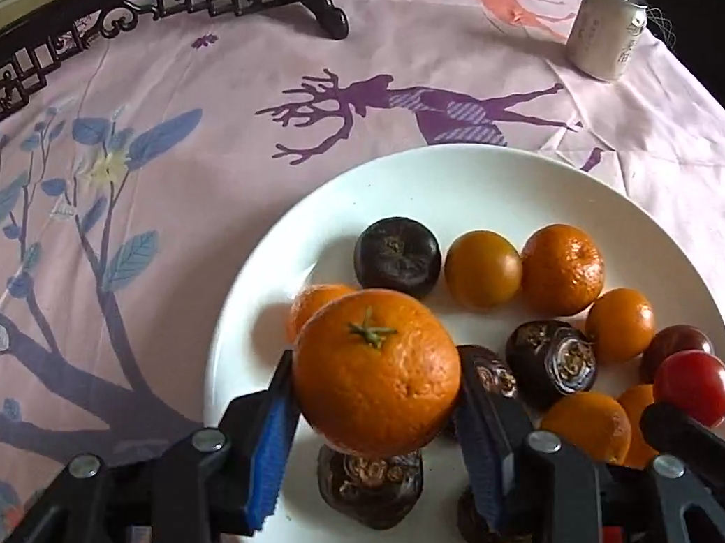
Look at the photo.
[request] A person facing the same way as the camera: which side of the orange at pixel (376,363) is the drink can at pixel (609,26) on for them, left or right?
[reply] Right
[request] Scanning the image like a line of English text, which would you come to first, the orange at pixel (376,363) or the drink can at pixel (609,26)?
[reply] The orange
